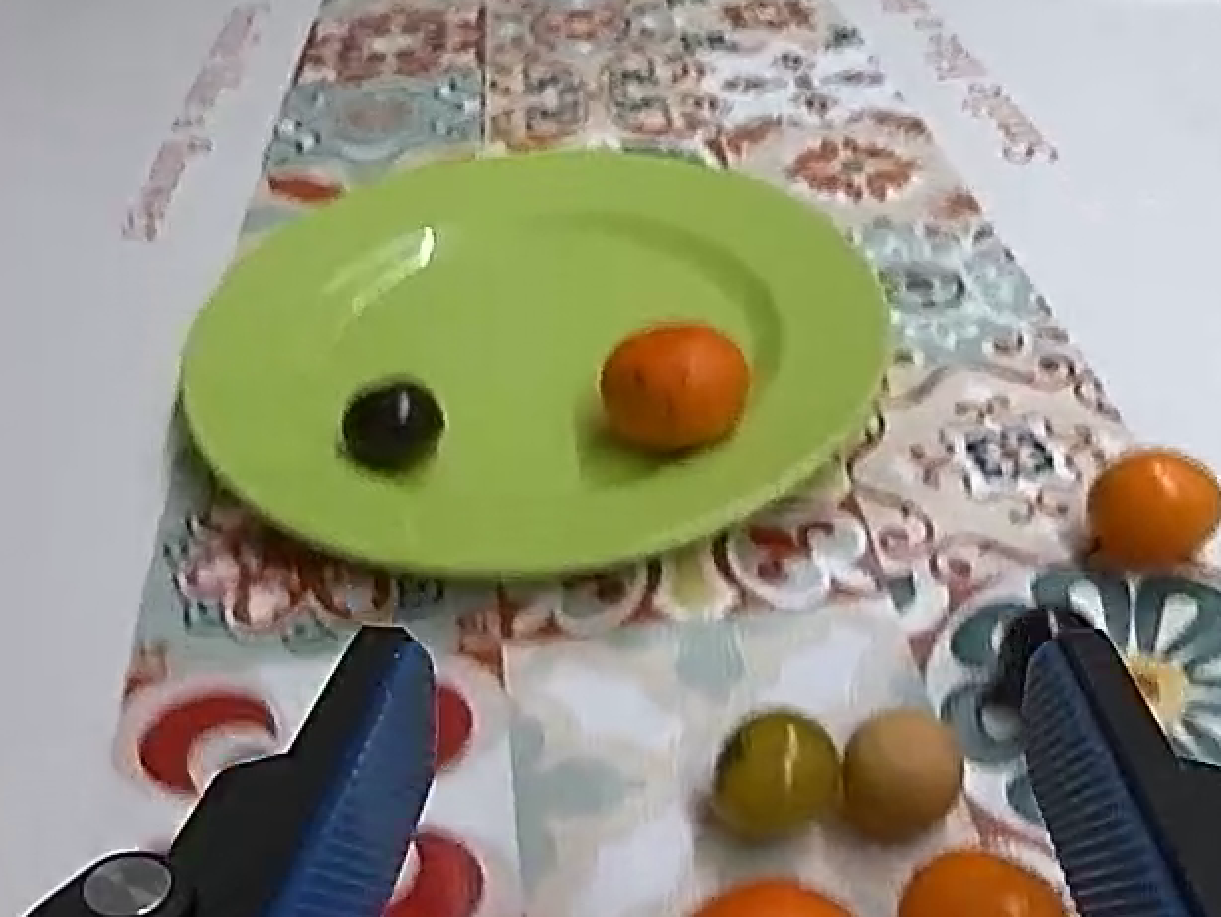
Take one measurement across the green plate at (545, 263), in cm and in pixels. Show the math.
Real span ≈ 21.4 cm
Edge pixels: (179, 367), (887, 367)
Apparent span = 887 − 179 = 708 px
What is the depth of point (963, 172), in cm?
49.6
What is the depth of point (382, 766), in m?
0.101
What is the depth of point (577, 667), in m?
0.287
